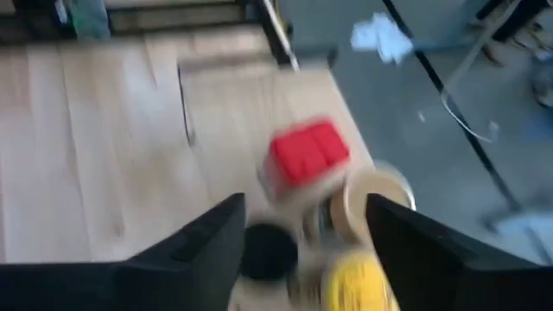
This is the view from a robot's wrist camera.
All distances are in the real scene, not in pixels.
the spot at column 250, row 98 ↔ the spot at column 196, row 52 distance	25.2 centimeters
distance camera to the spot at column 213, row 130	31.1 centimeters
3D distance between the spot at column 527, row 273 and the spot at column 531, row 215	199.0 centimeters
depth of the spot at column 305, row 72	36.9 centimeters
